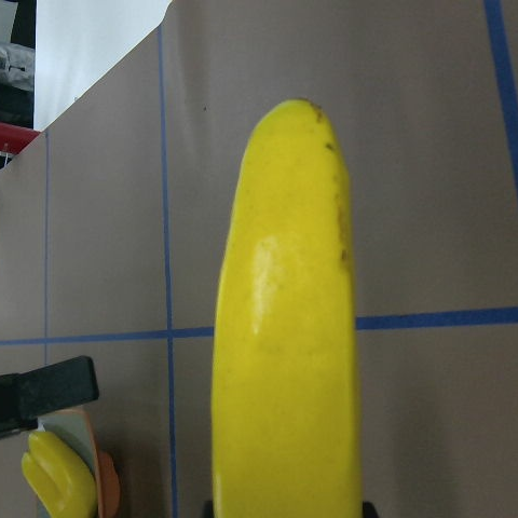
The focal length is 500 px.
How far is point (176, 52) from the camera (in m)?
0.609
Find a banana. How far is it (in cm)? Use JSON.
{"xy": [284, 382], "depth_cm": 12.4}
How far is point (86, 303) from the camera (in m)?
0.766
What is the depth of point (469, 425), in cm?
31.9
